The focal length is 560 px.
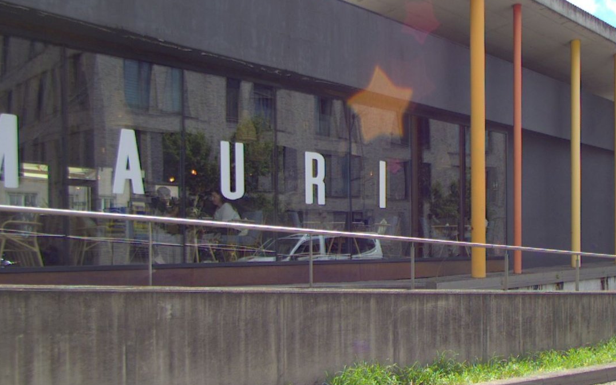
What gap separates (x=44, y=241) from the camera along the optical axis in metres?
11.5

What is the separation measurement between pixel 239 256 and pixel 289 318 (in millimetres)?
5712

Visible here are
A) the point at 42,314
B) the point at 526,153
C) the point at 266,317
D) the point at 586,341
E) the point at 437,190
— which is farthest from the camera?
the point at 437,190

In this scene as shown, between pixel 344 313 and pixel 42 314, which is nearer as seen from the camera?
pixel 42 314

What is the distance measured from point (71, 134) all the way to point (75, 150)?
189 centimetres

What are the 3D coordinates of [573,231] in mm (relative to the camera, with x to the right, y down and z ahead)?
(6546, 889, 13197)

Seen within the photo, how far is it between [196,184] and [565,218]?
11.8 metres

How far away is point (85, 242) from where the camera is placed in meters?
9.82

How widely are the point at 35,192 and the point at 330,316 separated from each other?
30.4 m

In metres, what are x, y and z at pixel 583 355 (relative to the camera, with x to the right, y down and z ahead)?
(3.21, 1.81, 6.12)

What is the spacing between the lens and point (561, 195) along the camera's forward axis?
14.3m

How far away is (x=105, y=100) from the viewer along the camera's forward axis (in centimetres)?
937

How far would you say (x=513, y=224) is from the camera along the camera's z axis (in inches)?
455

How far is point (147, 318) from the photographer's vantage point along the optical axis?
4.57m

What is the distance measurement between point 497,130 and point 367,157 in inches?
886

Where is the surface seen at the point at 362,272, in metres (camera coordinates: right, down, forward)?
(1.00, 1.39, 10.13)

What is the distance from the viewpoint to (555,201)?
1419 cm

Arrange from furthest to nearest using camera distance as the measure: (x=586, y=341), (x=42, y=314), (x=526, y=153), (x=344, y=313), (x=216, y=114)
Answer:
(x=526, y=153) → (x=216, y=114) → (x=586, y=341) → (x=344, y=313) → (x=42, y=314)

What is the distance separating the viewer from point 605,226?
15.5m

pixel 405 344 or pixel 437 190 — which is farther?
pixel 437 190

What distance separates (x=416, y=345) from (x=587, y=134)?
461 inches

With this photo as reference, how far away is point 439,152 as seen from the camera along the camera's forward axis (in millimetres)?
12632

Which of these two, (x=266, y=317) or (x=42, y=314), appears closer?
(x=42, y=314)
